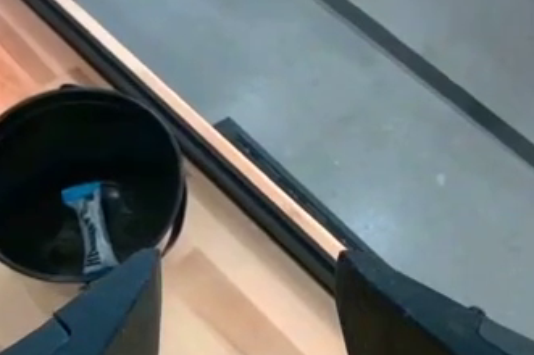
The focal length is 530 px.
Q: How far are the gripper fingertips from the black basket near (x=23, y=181)? No need to be exact. Answer in a sentence.
A: From the fingertips, the distance to the black basket near (x=23, y=181) comes to 14 inches.
